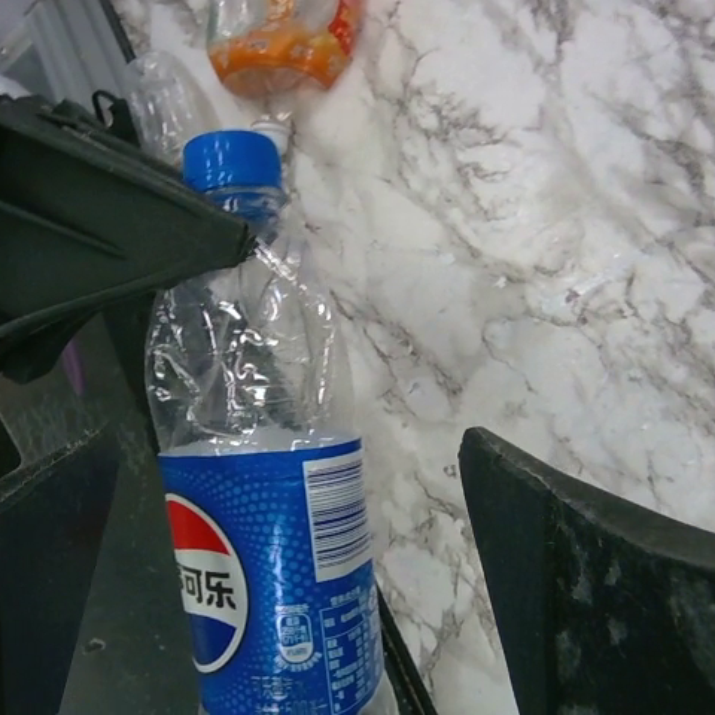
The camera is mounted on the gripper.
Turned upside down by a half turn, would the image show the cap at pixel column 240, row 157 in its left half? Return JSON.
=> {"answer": "no"}
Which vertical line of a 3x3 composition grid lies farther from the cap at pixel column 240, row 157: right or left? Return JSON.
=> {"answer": "right"}
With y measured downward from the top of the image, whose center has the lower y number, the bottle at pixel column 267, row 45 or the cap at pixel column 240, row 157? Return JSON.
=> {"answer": "the bottle"}
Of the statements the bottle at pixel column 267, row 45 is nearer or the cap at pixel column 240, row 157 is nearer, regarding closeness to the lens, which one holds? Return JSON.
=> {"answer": "the cap is nearer"}
